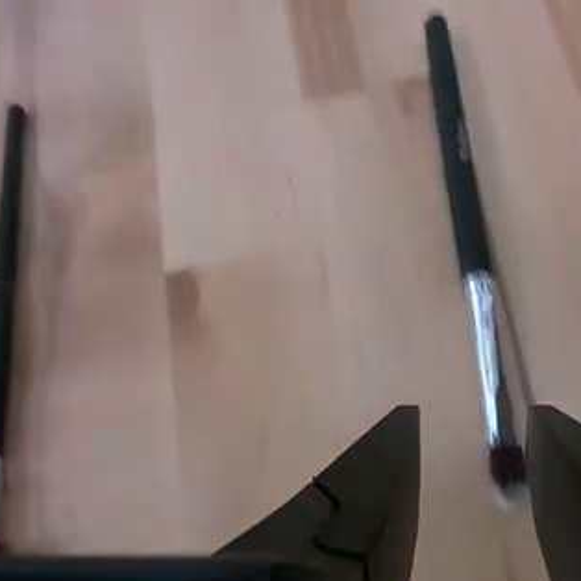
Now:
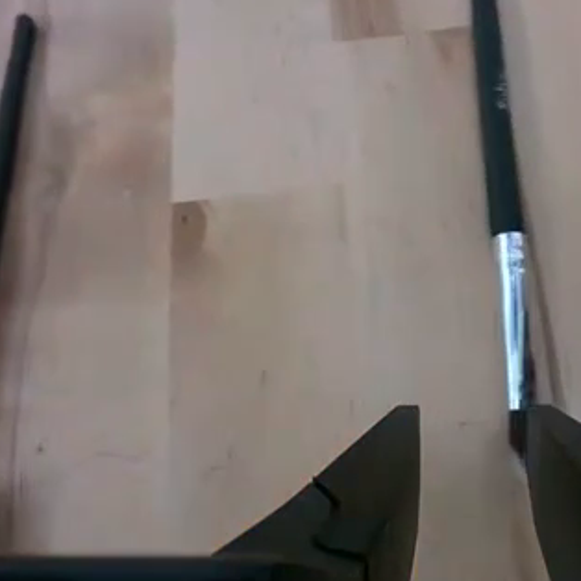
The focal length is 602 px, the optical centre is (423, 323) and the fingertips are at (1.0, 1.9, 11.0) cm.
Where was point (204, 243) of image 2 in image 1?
[198, 310]
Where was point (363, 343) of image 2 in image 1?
[350, 389]
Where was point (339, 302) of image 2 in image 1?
[325, 353]
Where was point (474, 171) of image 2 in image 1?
[441, 218]
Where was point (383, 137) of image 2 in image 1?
[355, 192]
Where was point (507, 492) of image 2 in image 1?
[491, 516]
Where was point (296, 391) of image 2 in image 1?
[292, 439]
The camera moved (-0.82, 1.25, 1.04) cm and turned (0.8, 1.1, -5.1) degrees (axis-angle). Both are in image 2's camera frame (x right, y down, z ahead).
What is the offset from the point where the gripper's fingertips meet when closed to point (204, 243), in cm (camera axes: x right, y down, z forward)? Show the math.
Match in image 1: (198, 310)
Lens distortion: small
Without the rotation = (198, 310) rotated by (-0.8, -1.1, 5.1) degrees = (187, 298)
Parallax in y = 298 − 243 = 55 px
Pixels from centre = 298 − 323 = -25 px
Depth = (focal length × move down − pixels from centre × move ahead) ÷ parallax = (602 × 1.25 − (-25) × 1.04) ÷ 55 = (752.5 − (-26)) ÷ 55 = 778.5 ÷ 55 = 14.2 cm
Right of the camera = (x − centre x) × depth ÷ focal length = (204 − 423) × 14.2 ÷ 602 = -5.2 cm
Down from the camera = (y − centre y) × depth ÷ focal length = (243 − 323) × 14.2 ÷ 602 = -1.9 cm
From the fingertips = (right, down, depth) − fingertips = (-5.2, -1.9, 14.2) − (1.0, 1.9, 11.0) = (-6.2, -3.8, 3.2) cm
Between the fingers? no
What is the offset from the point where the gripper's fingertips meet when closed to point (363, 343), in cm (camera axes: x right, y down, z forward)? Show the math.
Match in image 1: (350, 389)
Lens distortion: small
Without the rotation = (350, 389) rotated by (-0.8, -1.1, 5.1) degrees = (332, 390)
Parallax in y = 390 − 343 = 47 px
Pixels from centre = 390 − 323 = 67 px
Depth = (focal length × move down − pixels from centre × move ahead) ÷ parallax = (602 × 1.25 − 67 × 1.04) ÷ 47 = (752.5 − 69.68) ÷ 47 = 682.82 ÷ 47 = 14.5 cm
Right of the camera = (x − centre x) × depth ÷ focal length = (363 − 423) × 14.5 ÷ 602 = -1.4 cm
Down from the camera = (y − centre y) × depth ÷ focal length = (343 − 323) × 14.5 ÷ 602 = 0.5 cm
From the fingertips = (right, down, depth) − fingertips = (-1.4, 0.5, 14.5) − (1.0, 1.9, 11.0) = (-2.4, -1.4, 3.5) cm
Between the fingers? no
